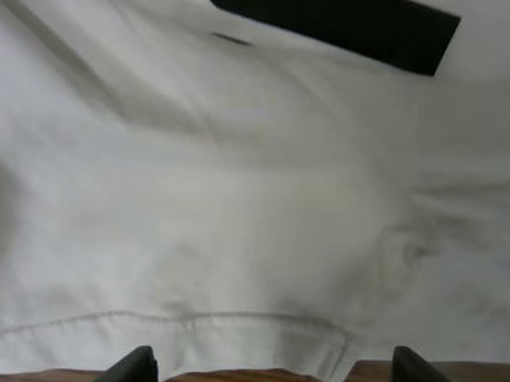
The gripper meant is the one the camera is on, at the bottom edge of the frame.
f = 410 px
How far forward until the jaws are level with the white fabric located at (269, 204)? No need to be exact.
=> 0.08m
